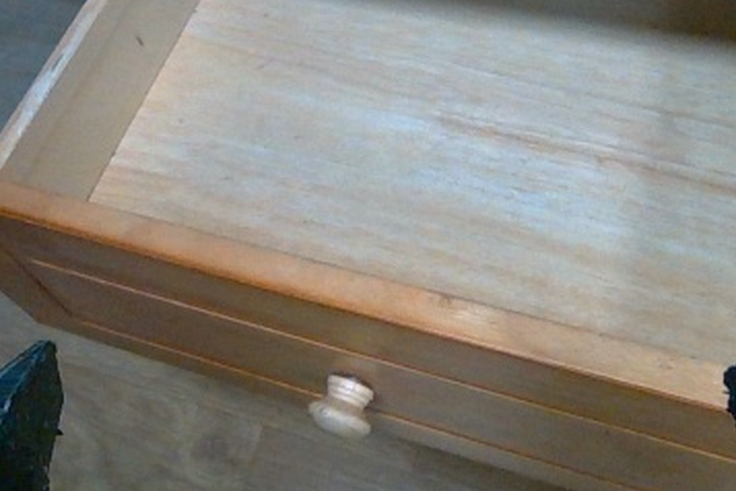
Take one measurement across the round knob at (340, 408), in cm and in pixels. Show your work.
Actual size: about 2.2 cm
Edges: (338, 435), (344, 375)
Size in pixels = sqrt((344 - 338)^2 + (435 - 375)^2) = 60 px
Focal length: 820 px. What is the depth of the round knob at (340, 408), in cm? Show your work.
Distance = focal length * actual size / size in pixels = 820 * 2.2 / 60 = 30.1 cm
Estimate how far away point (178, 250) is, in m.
0.275
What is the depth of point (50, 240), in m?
0.304
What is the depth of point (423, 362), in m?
0.273
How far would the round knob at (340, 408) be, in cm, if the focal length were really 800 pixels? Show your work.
Distance = focal length * actual size / size in pixels = 800 * 2.2 / 60 = 29.3 cm
